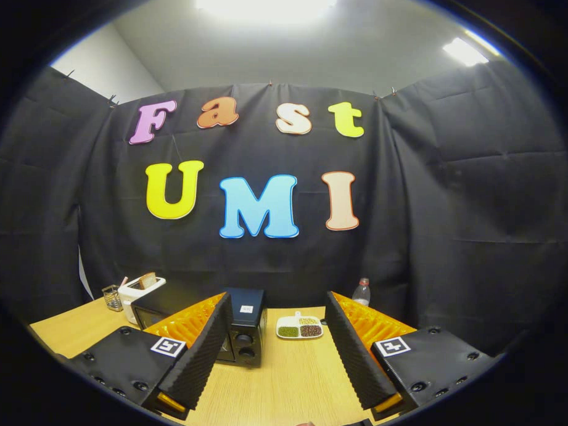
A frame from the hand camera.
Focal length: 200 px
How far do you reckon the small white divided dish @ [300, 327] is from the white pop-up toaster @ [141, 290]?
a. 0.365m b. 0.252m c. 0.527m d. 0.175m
c.
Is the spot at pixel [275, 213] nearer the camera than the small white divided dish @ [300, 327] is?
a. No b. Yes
a.
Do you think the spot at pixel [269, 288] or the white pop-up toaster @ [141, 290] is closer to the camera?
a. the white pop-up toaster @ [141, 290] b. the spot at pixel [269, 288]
a.
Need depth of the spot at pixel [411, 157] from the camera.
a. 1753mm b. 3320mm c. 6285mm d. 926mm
d.
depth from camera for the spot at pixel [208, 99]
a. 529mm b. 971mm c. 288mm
b.
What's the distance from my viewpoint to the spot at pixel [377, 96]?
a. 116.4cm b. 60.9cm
a.
